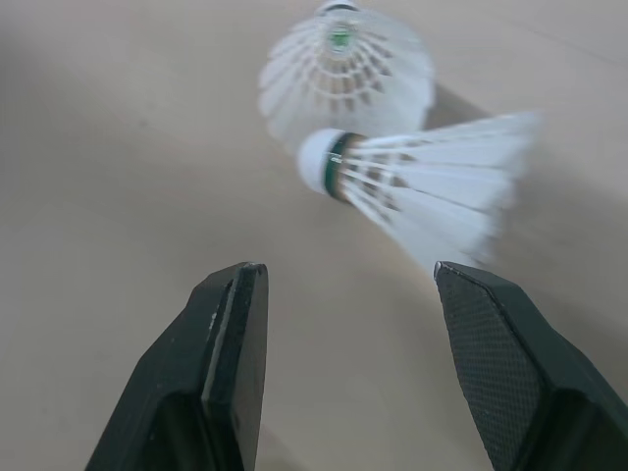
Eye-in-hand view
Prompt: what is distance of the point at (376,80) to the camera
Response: 16.3 cm

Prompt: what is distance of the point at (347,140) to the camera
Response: 14.4 cm

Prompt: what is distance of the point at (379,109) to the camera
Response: 16.3 cm

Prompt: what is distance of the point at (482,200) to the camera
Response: 12.3 cm

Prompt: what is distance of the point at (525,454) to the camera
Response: 6.3 cm

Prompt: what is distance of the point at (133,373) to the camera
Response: 6.1 cm

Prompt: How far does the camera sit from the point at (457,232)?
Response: 12.9 cm

